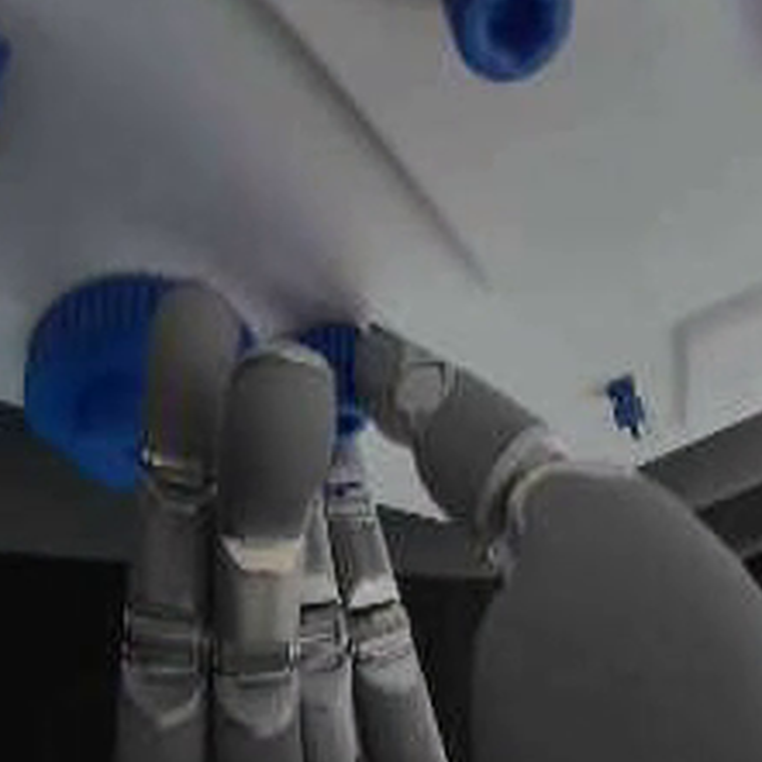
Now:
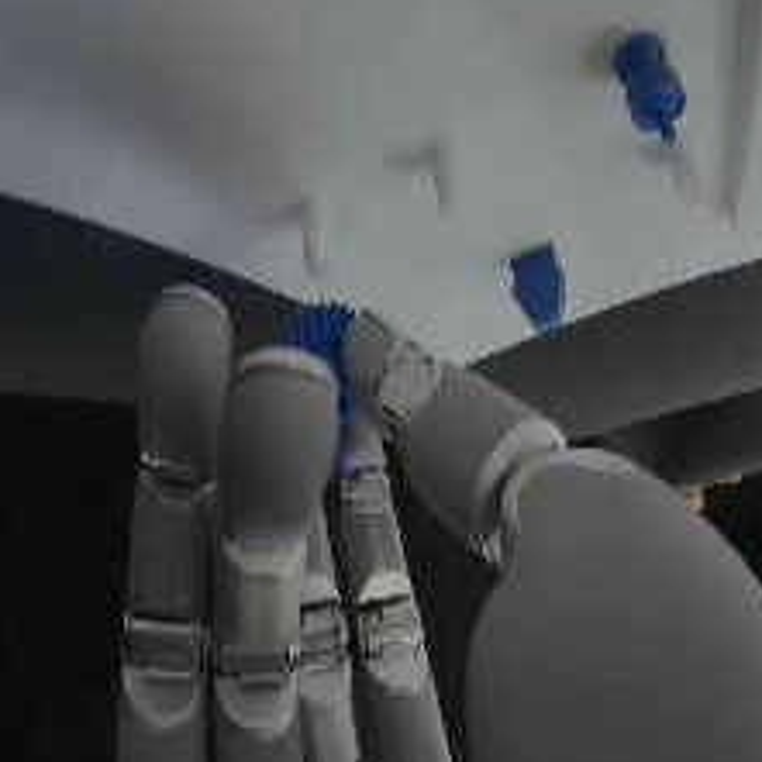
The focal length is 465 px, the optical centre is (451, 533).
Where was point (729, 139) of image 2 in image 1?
[676, 396]
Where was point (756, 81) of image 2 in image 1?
[688, 380]
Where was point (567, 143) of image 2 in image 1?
[577, 421]
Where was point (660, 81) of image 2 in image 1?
[630, 406]
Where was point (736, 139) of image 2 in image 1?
[680, 396]
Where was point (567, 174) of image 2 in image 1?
[576, 432]
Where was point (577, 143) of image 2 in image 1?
[583, 420]
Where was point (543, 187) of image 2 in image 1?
[561, 440]
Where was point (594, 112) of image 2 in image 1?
[593, 407]
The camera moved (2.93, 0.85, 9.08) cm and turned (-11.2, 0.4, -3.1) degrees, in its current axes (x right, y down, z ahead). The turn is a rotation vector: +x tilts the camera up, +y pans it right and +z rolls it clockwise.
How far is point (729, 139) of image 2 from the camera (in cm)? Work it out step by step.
Same point in image 1: (676, 396)
Lens distortion: too large to triangulate
Estimated depth ≈ 10.9 cm
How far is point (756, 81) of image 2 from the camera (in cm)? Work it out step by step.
Same point in image 1: (688, 380)
Lens distortion: too large to triangulate
Estimated depth ≈ 8.0 cm
